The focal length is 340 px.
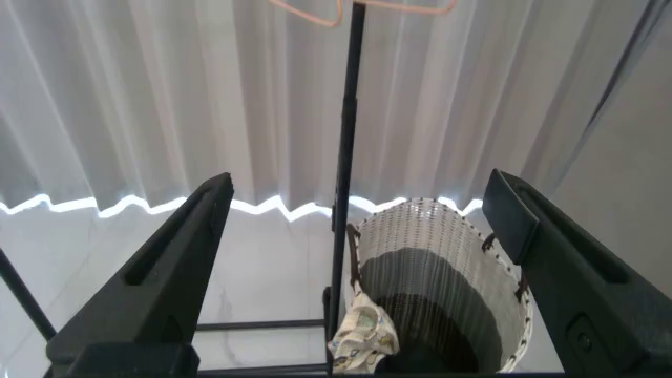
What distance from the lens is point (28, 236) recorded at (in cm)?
122.9

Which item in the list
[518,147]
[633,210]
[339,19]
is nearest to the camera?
[339,19]

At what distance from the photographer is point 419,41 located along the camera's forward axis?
1.052 metres

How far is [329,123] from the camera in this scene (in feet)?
3.917

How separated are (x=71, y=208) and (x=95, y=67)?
612 millimetres

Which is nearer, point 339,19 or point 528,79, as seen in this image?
point 339,19

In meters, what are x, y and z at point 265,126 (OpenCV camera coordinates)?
(-0.239, -0.220, 1.201)

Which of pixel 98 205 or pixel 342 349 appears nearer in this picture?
pixel 342 349

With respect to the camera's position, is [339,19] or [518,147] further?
[518,147]

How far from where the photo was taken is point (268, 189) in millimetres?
1352

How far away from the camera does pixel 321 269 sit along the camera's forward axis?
4.084ft

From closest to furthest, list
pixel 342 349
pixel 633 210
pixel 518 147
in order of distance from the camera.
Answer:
pixel 342 349, pixel 633 210, pixel 518 147

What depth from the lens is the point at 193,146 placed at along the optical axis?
4.044 ft

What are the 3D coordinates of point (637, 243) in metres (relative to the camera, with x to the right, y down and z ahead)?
(0.969, 0.172, 1.064)

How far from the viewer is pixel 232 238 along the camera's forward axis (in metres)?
1.321

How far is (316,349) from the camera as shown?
100.5 cm

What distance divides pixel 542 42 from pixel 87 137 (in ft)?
5.133

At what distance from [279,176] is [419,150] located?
539 mm

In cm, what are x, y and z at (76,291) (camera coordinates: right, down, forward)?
(-82.8, 33.0, 108.4)

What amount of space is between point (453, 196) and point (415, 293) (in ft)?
1.756

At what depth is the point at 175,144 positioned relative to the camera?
1217mm

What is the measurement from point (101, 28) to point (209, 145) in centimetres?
46.1

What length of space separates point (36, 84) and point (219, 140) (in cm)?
57.4
